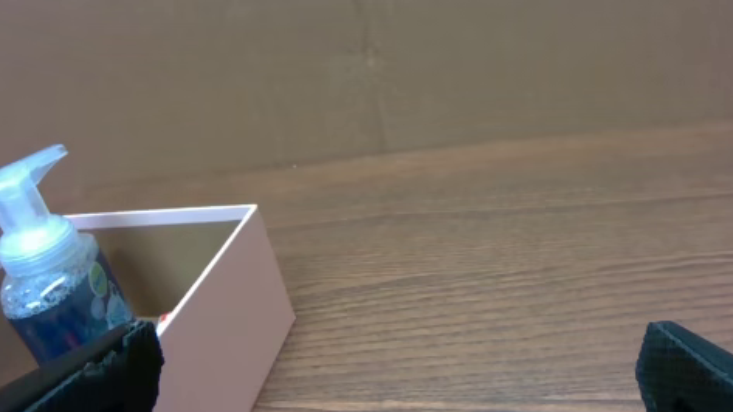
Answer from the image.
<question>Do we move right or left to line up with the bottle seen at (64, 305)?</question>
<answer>Left</answer>
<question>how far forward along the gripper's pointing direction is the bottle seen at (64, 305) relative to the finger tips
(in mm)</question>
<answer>About 167 millimetres</answer>
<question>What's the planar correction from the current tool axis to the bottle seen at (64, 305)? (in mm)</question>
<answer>Left by 200 millimetres, then down by 131 millimetres</answer>
